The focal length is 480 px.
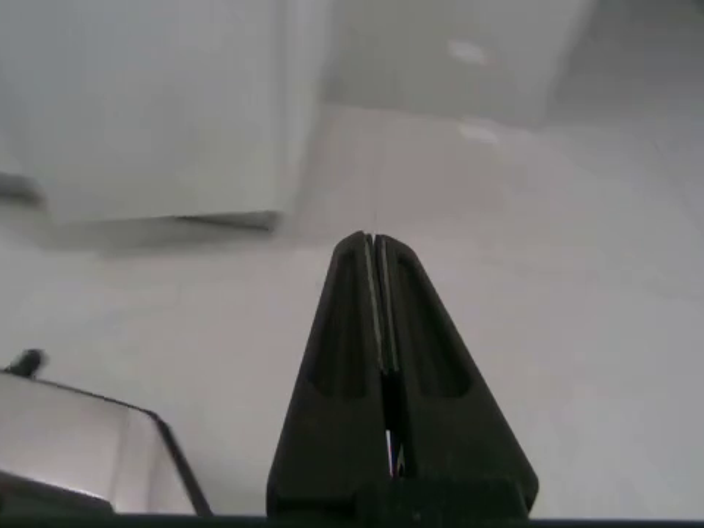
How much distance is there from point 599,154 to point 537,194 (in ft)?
0.930

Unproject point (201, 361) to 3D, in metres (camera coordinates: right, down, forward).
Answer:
(-0.255, 0.164, 0.802)

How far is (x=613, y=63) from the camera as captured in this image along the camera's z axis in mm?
1639

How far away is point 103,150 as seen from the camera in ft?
2.675

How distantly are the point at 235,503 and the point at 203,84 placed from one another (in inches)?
23.90

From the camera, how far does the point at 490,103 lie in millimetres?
1368

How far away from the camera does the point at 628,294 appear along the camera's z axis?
1.029 metres

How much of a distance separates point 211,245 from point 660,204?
1.087 meters

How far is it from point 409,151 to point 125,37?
28.73 inches

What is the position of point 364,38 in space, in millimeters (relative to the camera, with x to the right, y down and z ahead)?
(30, -578, 1231)

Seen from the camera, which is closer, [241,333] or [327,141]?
[241,333]

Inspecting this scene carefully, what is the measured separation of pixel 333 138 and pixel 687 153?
39.23 inches

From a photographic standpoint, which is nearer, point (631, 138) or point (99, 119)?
point (99, 119)

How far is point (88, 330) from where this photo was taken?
2.662 ft

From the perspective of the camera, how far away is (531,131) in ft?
4.422

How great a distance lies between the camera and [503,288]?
0.995 meters

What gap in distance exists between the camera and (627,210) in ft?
3.912

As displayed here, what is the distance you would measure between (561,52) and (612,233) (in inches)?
18.97

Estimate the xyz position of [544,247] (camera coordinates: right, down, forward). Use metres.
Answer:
(0.425, -0.037, 1.080)

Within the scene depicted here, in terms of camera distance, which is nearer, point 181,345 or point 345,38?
point 181,345

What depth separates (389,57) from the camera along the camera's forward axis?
1270 mm
